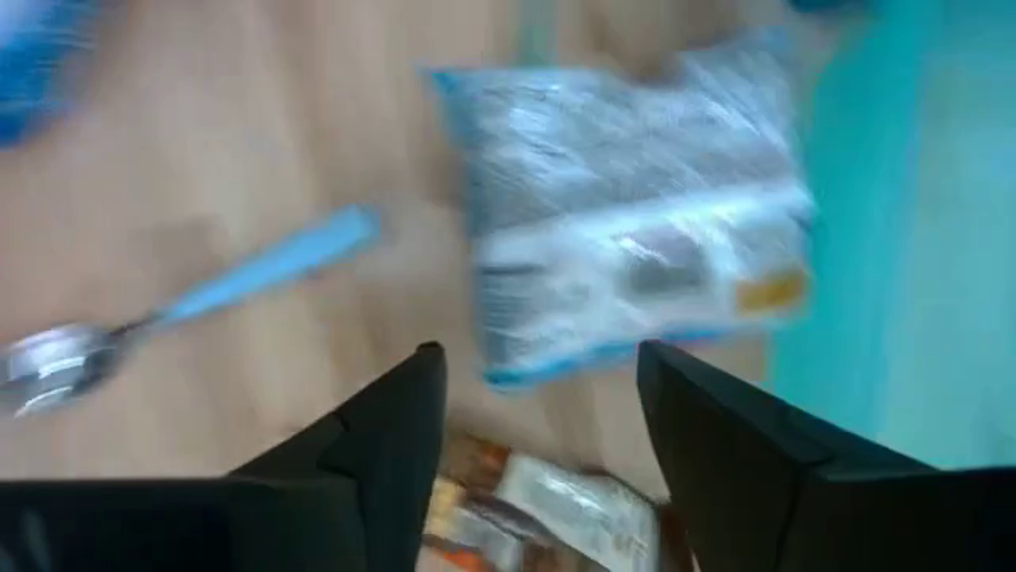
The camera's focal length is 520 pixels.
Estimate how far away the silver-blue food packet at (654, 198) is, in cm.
17.9
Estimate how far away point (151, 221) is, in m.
0.203
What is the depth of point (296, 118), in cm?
20.5
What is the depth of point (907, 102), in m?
0.215
